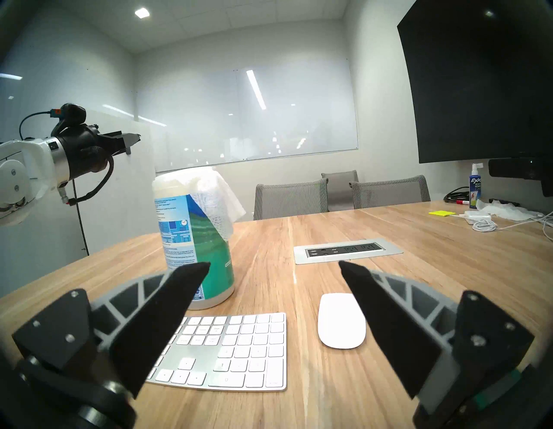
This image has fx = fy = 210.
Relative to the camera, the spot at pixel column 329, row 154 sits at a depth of 2.67 meters.
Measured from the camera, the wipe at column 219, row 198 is 0.31 meters away.
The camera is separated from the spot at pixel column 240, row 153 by 2.75 meters.
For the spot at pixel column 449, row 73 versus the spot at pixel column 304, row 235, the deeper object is the spot at pixel column 449, row 73.
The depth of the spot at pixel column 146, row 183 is 2.46 meters.
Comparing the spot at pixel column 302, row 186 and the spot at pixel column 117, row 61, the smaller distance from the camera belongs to the spot at pixel column 302, row 186.
